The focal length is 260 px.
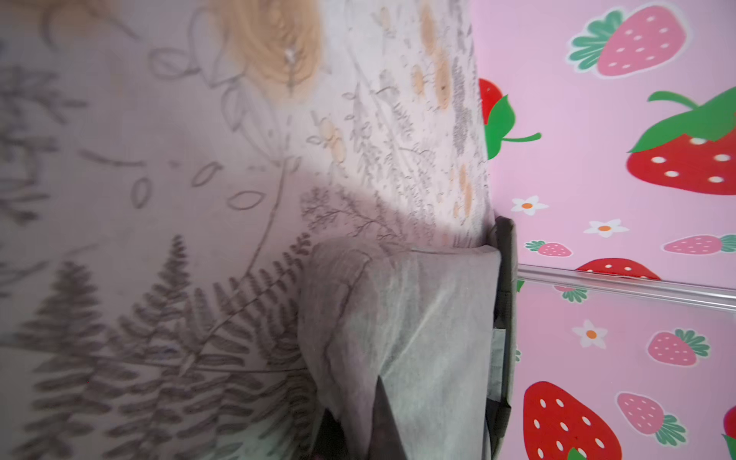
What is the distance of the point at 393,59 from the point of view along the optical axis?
0.468 ft

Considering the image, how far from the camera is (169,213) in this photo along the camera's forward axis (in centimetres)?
6.3

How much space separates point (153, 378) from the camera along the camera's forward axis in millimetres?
62

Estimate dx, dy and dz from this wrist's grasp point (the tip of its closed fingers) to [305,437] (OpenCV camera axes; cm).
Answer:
(-2.3, 2.7, 1.1)

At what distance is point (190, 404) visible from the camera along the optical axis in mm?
69

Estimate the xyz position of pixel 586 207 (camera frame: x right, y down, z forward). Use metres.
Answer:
(0.421, -0.052, 0.475)

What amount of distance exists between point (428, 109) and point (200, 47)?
160 millimetres

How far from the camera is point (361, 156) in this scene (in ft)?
0.408

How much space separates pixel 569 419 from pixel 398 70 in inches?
29.39

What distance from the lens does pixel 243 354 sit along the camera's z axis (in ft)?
0.267

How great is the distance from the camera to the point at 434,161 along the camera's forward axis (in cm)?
20.7

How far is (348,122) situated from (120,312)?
0.098 meters

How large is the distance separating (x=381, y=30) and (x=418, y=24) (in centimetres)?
5.1

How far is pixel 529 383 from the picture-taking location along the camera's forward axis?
61.0cm

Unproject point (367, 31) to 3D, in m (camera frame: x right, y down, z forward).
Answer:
(0.003, -0.091, 0.121)

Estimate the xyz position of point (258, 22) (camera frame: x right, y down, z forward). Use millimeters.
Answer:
(-31, -61, 78)

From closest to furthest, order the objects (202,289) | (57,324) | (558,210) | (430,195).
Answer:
(57,324), (202,289), (430,195), (558,210)

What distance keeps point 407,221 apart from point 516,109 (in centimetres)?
31.5

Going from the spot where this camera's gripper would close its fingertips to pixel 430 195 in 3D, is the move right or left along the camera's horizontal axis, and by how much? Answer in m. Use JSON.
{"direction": "right", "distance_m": 0.056}

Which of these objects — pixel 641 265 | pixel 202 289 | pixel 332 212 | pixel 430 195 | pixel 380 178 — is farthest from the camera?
pixel 641 265

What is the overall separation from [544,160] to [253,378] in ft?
1.653

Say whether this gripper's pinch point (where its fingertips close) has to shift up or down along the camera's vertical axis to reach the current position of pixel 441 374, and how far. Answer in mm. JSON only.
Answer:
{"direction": "down", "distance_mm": 27}

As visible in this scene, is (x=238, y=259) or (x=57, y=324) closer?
(x=57, y=324)

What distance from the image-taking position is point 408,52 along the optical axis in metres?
0.156

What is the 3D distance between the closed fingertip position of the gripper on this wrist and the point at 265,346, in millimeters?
37

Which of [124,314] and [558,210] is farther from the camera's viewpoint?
[558,210]
